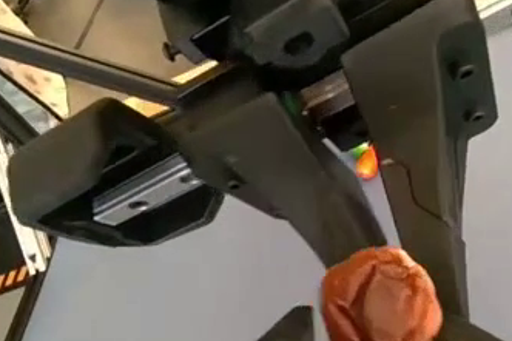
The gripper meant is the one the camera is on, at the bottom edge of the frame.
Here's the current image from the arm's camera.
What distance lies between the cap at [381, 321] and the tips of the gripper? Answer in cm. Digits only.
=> 1.8
